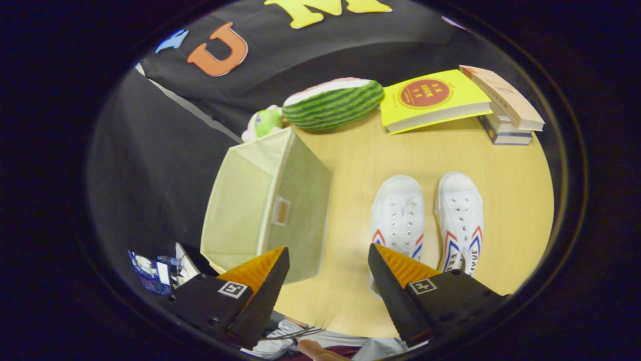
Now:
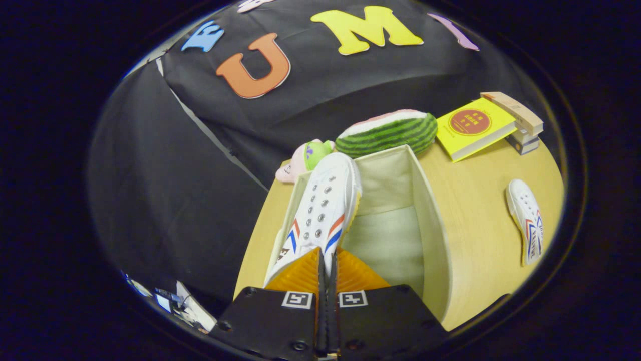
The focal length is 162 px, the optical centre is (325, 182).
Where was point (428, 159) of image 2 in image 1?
[365, 127]
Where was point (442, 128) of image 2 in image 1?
[390, 96]
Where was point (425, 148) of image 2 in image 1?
[360, 116]
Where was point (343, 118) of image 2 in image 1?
[303, 83]
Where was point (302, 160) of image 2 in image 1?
[253, 127]
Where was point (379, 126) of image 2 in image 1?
[306, 98]
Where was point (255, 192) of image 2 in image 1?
hidden
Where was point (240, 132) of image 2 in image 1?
[217, 102]
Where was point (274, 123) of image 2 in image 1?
[242, 92]
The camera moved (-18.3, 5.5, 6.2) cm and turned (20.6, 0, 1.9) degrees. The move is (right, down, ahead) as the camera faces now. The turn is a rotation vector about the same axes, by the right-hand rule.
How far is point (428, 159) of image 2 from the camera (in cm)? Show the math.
In image 1: (365, 127)
Lens distortion: too large to triangulate
Depth ≈ 38.3 cm
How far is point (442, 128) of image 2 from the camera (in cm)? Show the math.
In image 1: (390, 96)
Lens distortion: too large to triangulate
Depth ≈ 36.0 cm
